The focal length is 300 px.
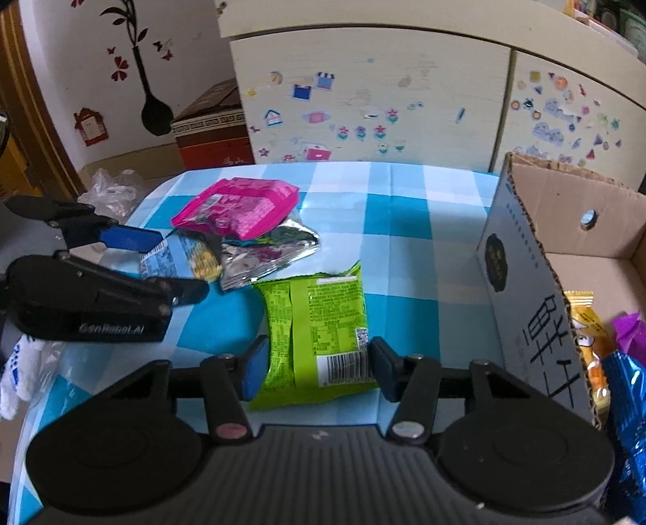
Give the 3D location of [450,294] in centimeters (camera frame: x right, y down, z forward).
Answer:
(8.6, 1.5, 18.4)

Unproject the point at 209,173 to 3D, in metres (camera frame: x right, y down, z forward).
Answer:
(-0.127, -0.114, 0.319)

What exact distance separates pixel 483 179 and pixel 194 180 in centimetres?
31.6

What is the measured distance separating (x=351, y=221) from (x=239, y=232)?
97 millimetres

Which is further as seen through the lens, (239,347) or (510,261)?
(239,347)

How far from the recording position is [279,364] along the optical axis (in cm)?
14.5

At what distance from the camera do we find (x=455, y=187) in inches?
10.27

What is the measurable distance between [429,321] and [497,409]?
4.68 inches

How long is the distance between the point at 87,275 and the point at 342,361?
5.38 inches

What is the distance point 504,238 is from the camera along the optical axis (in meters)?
0.157

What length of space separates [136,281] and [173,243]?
8.8 centimetres

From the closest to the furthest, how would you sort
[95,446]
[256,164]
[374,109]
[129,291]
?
[95,446], [129,291], [374,109], [256,164]

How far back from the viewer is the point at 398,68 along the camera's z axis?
0.218 metres

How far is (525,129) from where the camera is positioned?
229 mm

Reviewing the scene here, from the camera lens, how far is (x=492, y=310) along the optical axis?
17.2 cm

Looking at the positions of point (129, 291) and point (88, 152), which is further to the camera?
point (88, 152)

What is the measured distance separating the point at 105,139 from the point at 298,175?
0.976 m

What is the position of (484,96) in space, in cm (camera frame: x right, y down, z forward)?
(15.6, -16.6, 21.8)

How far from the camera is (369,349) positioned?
0.139 meters

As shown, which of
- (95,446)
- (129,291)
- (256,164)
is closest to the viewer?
(95,446)

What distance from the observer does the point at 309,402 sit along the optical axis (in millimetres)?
144

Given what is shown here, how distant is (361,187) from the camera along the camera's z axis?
268 millimetres

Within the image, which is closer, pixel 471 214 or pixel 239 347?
pixel 239 347
